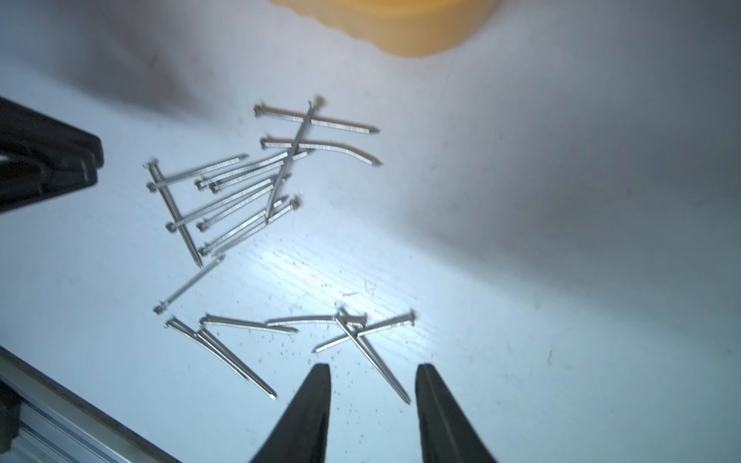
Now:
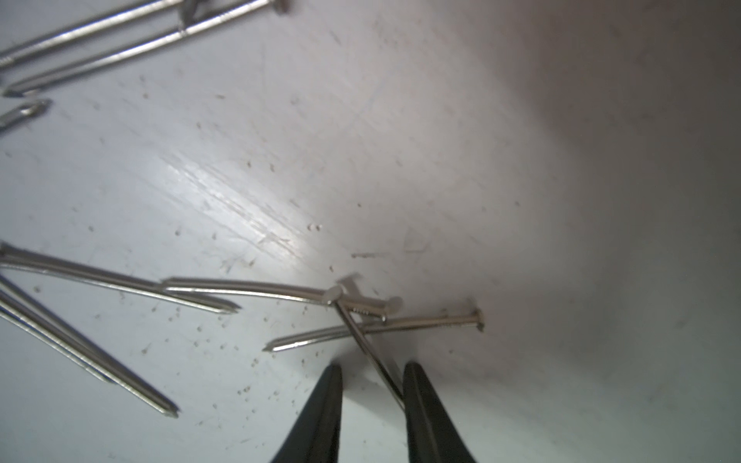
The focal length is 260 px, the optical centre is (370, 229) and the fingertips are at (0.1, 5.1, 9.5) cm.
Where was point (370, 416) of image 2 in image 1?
[374, 391]
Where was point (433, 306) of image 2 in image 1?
[386, 315]
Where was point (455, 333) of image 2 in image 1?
[404, 330]
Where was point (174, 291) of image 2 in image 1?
[270, 326]
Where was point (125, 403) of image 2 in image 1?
[252, 393]
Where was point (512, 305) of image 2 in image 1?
[427, 308]
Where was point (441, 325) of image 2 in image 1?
[393, 325]
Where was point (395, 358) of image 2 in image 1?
[375, 349]
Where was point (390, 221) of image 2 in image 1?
[355, 276]
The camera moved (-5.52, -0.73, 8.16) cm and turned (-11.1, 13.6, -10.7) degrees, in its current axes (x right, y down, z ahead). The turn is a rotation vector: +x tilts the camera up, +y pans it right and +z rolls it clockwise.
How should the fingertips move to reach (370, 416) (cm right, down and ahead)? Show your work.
Same point in image 1: (374, 391)
Lens distortion: small
Corrected for the turn = (374, 391) rotated by (11.1, -13.6, 10.7) degrees = (290, 325)
Shift in y = 325 − 416 = -91 px
Pixels from centre = 325 − 229 = 96 px
Depth = (focal length × move down − pixels from centre × move ahead) / shift = (260 × (-0.73) − 96 × 8.16) / (-91) = (-189.8 − 783.36) / (-91) = -973.16 / (-91) = 10.7 cm
Right of the camera ≈ 0.0 cm
Down from the camera ≈ 7.2 cm
Offset = (right, down, depth) − fingertips = (0.0, 7.2, 10.7) − (0.1, 5.1, 9.5) = (-0.1, 2.1, 1.2) cm
Would the fingertips close on that exact spot? no
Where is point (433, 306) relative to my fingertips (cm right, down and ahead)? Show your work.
Same point in image 1: (386, 315)
Lens distortion: small
Corrected for the turn = (386, 315) rotated by (11.1, -13.6, 10.7) degrees = (313, 259)
Shift in x = 313 − 433 = -120 px
Pixels from centre = 313 − 370 = -57 px
Depth = (focal length × move right − pixels from centre × move ahead) / shift = (260 × (-5.52) − (-57) × 8.16) / (-120) = (-1435.2 − (-465.12)) / (-120) = -970.08 / (-120) = 8.1 cm
Right of the camera ≈ 1.9 cm
Down from the camera ≈ 2.2 cm
Offset = (right, down, depth) − fingertips = (1.9, 2.2, 8.1) − (0.1, 5.1, 9.5) = (1.8, -2.9, -1.4) cm
Would the fingertips close on that exact spot? no
